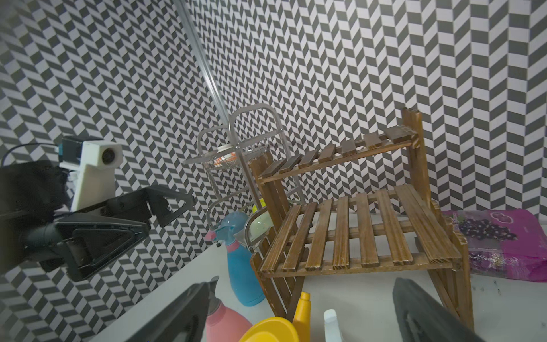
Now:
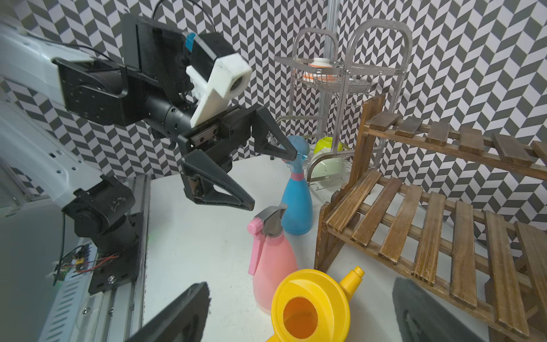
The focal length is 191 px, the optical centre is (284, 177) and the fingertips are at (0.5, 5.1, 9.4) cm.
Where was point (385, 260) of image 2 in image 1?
[312, 270]
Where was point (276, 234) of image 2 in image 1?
[213, 309]
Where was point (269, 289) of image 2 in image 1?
out of view
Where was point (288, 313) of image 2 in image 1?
out of view
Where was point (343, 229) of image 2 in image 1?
[275, 267]
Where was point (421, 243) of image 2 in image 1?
[336, 240]
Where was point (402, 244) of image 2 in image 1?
[323, 250]
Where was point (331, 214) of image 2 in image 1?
[263, 260]
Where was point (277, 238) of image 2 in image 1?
[216, 313]
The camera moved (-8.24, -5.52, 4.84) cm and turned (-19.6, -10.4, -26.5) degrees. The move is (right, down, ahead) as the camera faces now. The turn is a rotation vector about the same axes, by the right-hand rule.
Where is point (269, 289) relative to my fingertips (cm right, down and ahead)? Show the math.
Match in image 1: out of view, so can't triangulate
Depth by eye ~ 30.0 cm
Right of the camera ~ -2.5 cm
Down from the camera ~ 16.4 cm
Offset = (right, down, depth) - fingertips = (-2.5, 16.4, 30.0) - (0.5, 5.1, 9.4) = (-3.0, 11.3, 20.6) cm
If I closed now, would that point be between the fingertips? no
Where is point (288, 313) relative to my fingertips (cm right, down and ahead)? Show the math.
Match in image 1: out of view, so can't triangulate
Depth by eye ~ 23.5 cm
Right of the camera ~ 0.4 cm
Down from the camera ~ 15.6 cm
Offset = (right, down, depth) - fingertips = (0.4, 15.6, 23.5) - (0.5, 5.1, 9.4) = (-0.1, 10.5, 14.1) cm
If I closed now, would that point be between the fingertips? no
